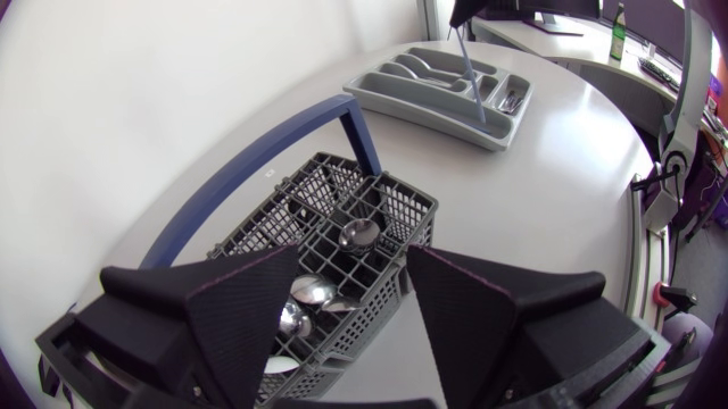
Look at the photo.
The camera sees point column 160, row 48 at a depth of 0.415 m.
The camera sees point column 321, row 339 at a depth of 0.155 m.
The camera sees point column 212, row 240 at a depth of 0.395 m.
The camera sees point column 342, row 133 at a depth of 0.514 m.
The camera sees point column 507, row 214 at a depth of 0.307 m.
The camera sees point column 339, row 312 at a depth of 0.163 m.
